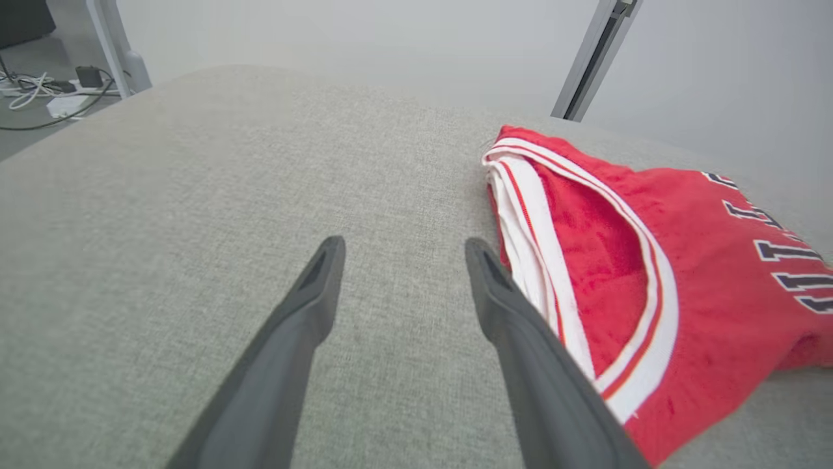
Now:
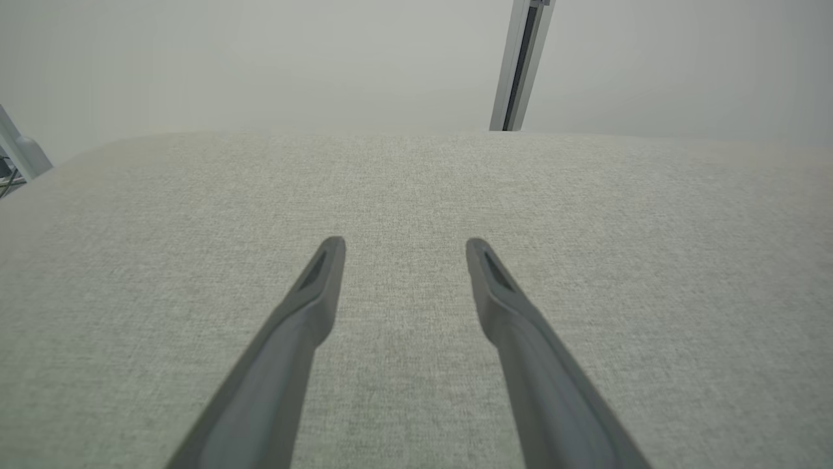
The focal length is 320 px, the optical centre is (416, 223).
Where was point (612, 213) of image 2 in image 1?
hidden
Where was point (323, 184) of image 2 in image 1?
[420, 123]
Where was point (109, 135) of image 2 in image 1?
[207, 64]
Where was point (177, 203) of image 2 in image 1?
[308, 113]
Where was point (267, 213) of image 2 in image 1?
[379, 133]
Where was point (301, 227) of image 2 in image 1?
[406, 146]
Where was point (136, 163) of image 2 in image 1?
[265, 82]
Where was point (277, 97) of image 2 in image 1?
[362, 58]
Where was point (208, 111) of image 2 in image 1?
[299, 59]
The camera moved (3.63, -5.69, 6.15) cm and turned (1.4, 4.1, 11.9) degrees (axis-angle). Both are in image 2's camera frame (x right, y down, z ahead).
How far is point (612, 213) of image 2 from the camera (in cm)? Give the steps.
In image 1: hidden, so can't triangulate
Depth by eye: about 23.0 cm
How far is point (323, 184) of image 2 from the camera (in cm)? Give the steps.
In image 1: (420, 123)
Lens distortion: small
With the camera's turn undone = (420, 123) rotated by (-1.4, -4.1, -11.9) degrees = (377, 135)
Shift in x = 377 - 323 = 54 px
Pixels from centre = 377 - 416 = -39 px
Depth = (focal length * move right - pixels from centre * move ahead) / shift = (320 * 3.63 - (-39) * 6.15) / 54 = (1161.6 - (-239.85)) / 54 = 1401.45 / 54 = 26.0 cm
